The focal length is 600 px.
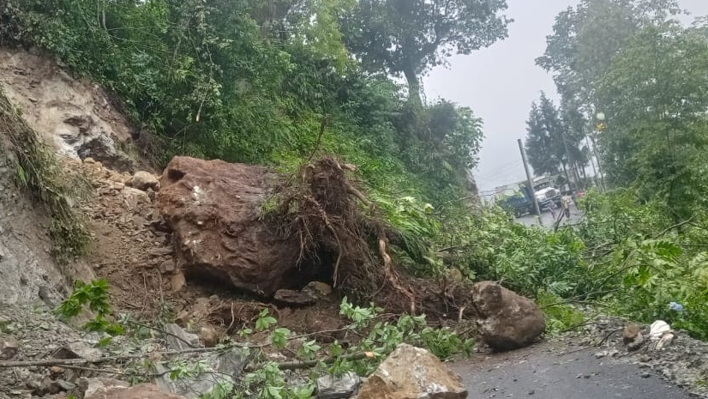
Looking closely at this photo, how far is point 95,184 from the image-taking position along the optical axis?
7.67 meters

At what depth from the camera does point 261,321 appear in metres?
4.36

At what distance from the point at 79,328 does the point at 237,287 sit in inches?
81.4

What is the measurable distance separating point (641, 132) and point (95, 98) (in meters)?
11.5

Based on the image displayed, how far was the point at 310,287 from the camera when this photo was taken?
7294mm

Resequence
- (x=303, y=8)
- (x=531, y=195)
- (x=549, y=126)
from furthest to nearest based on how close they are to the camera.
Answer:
(x=549, y=126) → (x=531, y=195) → (x=303, y=8)

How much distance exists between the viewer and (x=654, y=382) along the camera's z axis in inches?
147

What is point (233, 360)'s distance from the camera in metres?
4.78

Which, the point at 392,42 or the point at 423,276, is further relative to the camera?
the point at 392,42

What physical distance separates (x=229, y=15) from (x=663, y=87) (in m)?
9.72

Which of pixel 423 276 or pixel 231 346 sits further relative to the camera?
pixel 423 276

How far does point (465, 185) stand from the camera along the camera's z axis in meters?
21.3

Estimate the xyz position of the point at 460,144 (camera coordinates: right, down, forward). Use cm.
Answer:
(357, -187, 2046)

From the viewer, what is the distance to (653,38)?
46.7ft

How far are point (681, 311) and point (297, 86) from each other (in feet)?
39.5

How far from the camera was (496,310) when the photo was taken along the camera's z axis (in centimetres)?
574

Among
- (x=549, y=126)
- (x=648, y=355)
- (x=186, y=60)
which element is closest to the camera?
(x=648, y=355)

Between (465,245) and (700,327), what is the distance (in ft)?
13.8

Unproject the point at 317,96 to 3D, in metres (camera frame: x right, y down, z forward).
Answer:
(-0.98, -2.73, 15.86)

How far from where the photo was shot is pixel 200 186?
7294 mm

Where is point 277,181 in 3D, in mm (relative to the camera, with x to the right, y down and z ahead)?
(-962, -229, 7490)

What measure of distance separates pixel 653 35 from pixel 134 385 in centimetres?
1421

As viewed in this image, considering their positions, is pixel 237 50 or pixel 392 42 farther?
pixel 392 42
